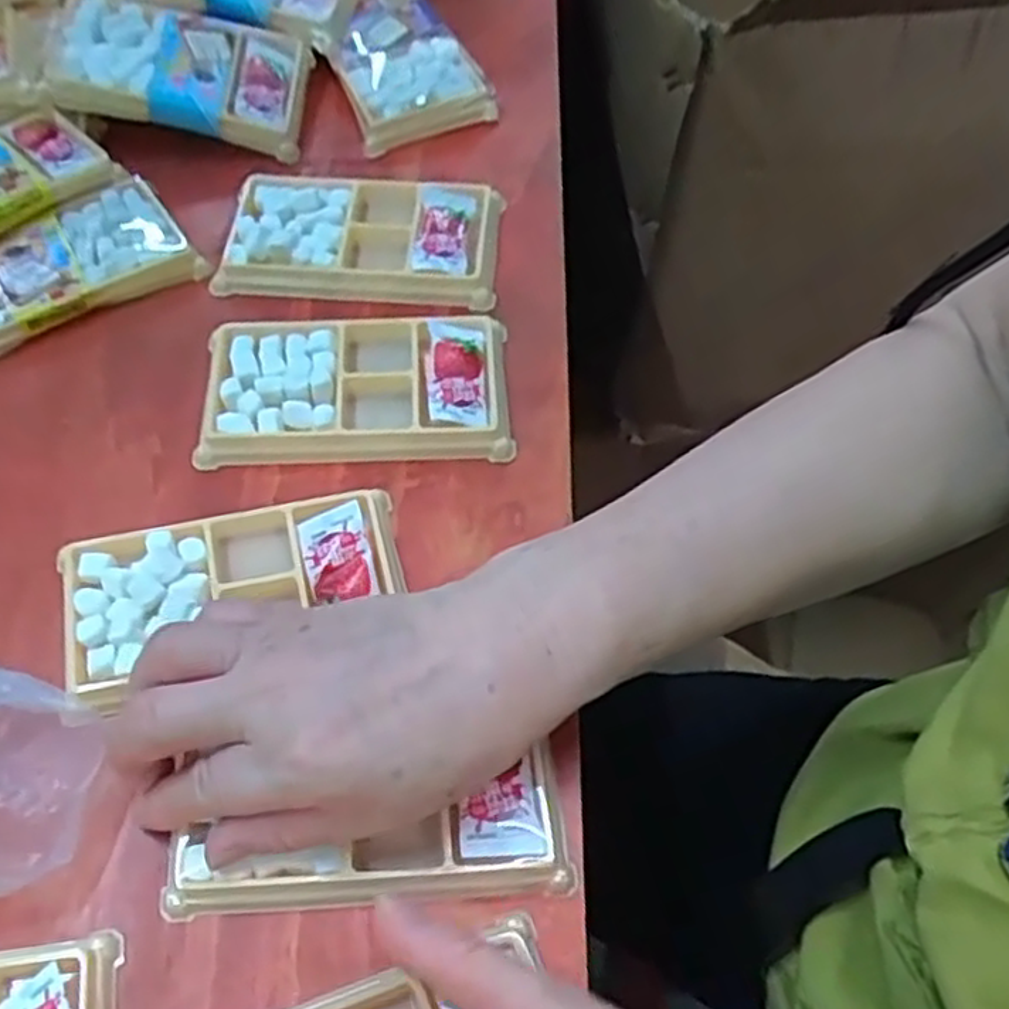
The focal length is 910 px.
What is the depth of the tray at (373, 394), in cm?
41.3
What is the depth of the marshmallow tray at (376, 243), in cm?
45.9
